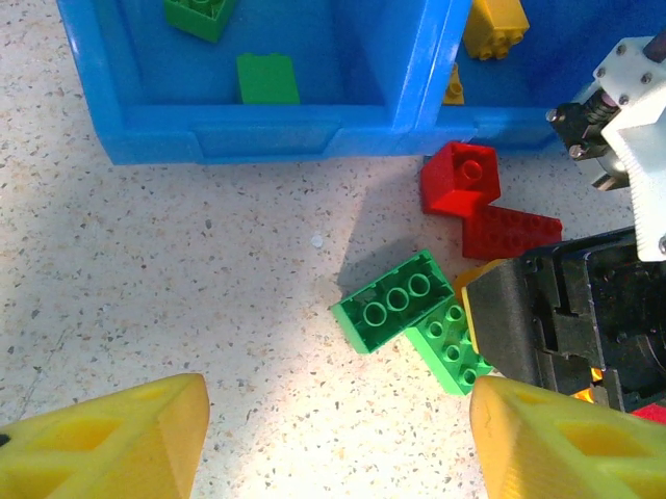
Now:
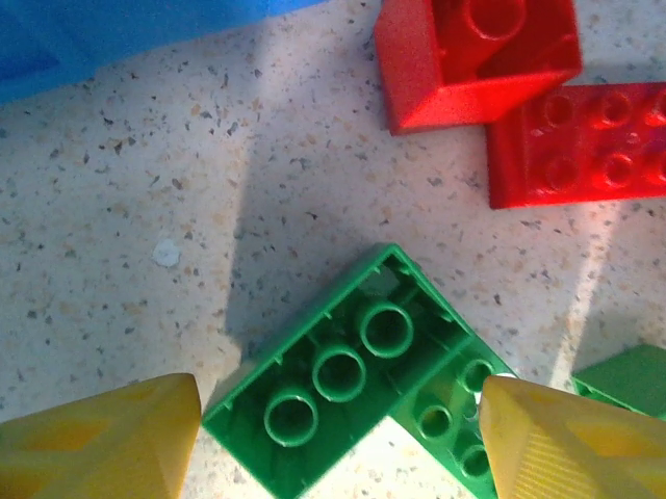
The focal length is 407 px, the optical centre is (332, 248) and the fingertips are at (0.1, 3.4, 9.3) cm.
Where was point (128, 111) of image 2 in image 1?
[313, 178]
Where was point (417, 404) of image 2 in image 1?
[428, 321]
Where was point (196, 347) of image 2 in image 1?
[322, 287]
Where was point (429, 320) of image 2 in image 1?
[435, 286]
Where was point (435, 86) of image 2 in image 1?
[450, 189]
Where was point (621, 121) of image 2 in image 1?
[516, 222]
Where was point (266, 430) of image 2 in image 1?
[364, 318]
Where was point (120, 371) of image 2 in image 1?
[284, 290]
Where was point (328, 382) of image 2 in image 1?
[392, 301]
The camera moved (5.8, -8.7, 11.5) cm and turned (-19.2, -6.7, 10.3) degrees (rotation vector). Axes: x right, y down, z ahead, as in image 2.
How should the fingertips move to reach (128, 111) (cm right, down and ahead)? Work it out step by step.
Same point in image 1: (313, 178)
Lens distortion: small
With the camera's turn undone = (313, 178) rotated by (19.2, 6.7, -10.3) degrees = (334, 24)
Shift in x = 334 - 128 = 206 px
Pixels from centre = 334 - 332 = 2 px
Depth = (focal length * move right - pixels from centre * move ahead) / shift = (407 * 5.8 - 2 * 11.5) / 206 = (2360.6 - 23) / 206 = 2337.6 / 206 = 11.3 cm
Right of the camera = (x - centre x) * depth / focal length = (128 - 332) * 11.3 / 407 = -5.7 cm
Down from the camera = (y - centre y) * depth / focal length = (111 - 248) * 11.3 / 407 = -3.8 cm
Offset = (right, down, depth) - fingertips = (-5.7, -3.8, 11.3) - (0.1, 3.4, 9.3) = (-5.8, -7.2, 2.0) cm
Would the fingertips close on that exact spot? no
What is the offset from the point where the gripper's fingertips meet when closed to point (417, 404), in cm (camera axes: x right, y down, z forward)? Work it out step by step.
Same point in image 1: (428, 321)
Lens distortion: small
With the camera's turn undone = (428, 321) rotated by (19.2, 6.7, -10.3) degrees = (480, 160)
Shift in y = 160 - 404 = -244 px
Pixels from centre = 160 - 248 = -88 px
Depth = (focal length * move down - pixels from centre * move ahead) / shift = (407 * (-8.7) - (-88) * 11.5) / (-244) = (-3540.9 - (-1012)) / (-244) = -2528.9 / (-244) = 10.4 cm
Right of the camera = (x - centre x) * depth / focal length = (417 - 332) * 10.4 / 407 = 2.2 cm
Down from the camera = (y - centre y) * depth / focal length = (404 - 248) * 10.4 / 407 = 4.0 cm
Offset = (right, down, depth) - fingertips = (2.2, 4.0, 10.4) - (0.1, 3.4, 9.3) = (2.1, 0.6, 1.1) cm
Would the fingertips close on that exact spot? maybe
